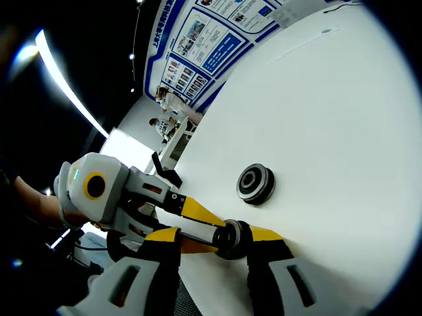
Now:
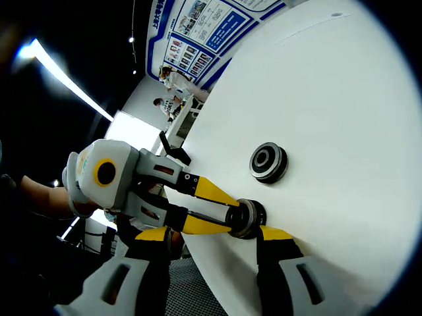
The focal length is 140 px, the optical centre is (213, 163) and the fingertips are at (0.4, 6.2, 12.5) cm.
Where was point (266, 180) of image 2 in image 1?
[253, 201]
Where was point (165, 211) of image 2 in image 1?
[150, 228]
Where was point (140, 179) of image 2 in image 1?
[130, 196]
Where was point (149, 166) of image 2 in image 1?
[138, 184]
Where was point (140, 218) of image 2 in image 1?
[128, 235]
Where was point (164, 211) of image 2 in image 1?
[150, 228]
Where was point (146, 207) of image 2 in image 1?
[134, 224]
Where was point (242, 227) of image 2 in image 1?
[229, 247]
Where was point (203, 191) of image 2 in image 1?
[189, 211]
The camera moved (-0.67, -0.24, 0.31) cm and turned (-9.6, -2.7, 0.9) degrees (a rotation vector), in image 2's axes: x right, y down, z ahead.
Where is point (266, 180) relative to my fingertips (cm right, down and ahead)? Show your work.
Match in image 1: (253, 201)
Lens distortion: small
With the camera's turn undone = (253, 201) rotated by (9.6, 2.7, -0.9) degrees = (259, 176)
Disparity in x = 259 - 266 = -7 px, too small to triangulate
Depth ≈ 13.2 cm
Right of the camera ≈ 5.3 cm
Down from the camera ≈ 1.7 cm
From the fingertips = (right, down, depth) - fingertips = (5.3, 1.7, 13.2) - (0.4, 6.2, 12.5) = (4.9, -4.5, 0.7) cm
If I closed now, would that point be between the fingertips? no
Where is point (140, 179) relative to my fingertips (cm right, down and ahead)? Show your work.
Match in image 1: (130, 196)
Lens distortion: too large to triangulate
Depth ≈ 15.0 cm
Right of the camera ≈ -8.7 cm
Down from the camera ≈ 1.9 cm
From the fingertips = (right, down, depth) - fingertips = (-8.7, 1.9, 15.0) - (0.4, 6.2, 12.5) = (-9.1, -4.3, 2.5) cm
If I closed now, would that point be between the fingertips? no
